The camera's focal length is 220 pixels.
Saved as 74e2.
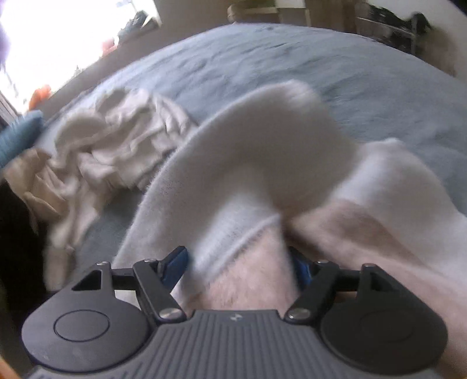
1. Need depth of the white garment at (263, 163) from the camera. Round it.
roughly 0.16 meters
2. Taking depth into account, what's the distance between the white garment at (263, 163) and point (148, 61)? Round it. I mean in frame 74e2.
roughly 0.93 meters
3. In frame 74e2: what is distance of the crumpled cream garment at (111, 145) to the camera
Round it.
roughly 0.31 meters
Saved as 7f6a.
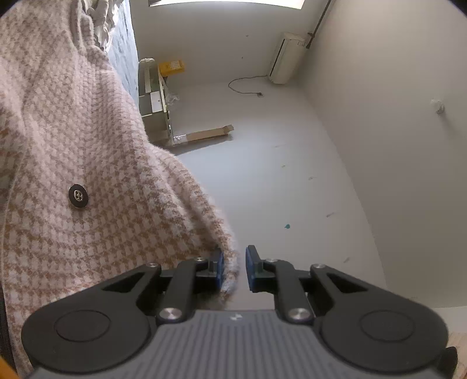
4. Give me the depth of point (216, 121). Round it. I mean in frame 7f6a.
roughly 2.52 meters
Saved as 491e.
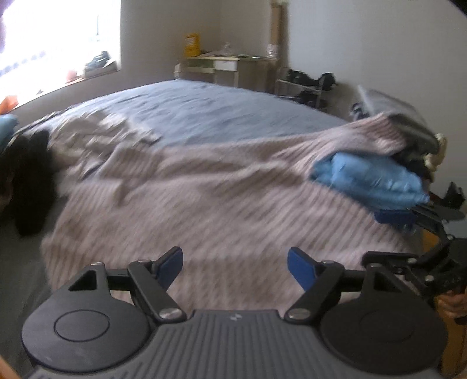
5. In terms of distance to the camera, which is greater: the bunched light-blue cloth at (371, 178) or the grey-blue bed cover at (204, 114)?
the grey-blue bed cover
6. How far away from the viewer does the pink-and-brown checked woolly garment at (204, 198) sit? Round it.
roughly 0.35 meters
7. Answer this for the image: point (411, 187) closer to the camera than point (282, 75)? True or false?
true
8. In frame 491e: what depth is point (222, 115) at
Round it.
roughly 0.75 meters
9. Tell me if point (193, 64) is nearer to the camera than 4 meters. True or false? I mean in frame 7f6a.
true
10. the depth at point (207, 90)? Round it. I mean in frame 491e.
roughly 1.11 meters
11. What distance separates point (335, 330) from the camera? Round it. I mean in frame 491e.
roughly 0.05 meters
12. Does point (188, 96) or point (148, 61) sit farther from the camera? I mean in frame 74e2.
point (148, 61)
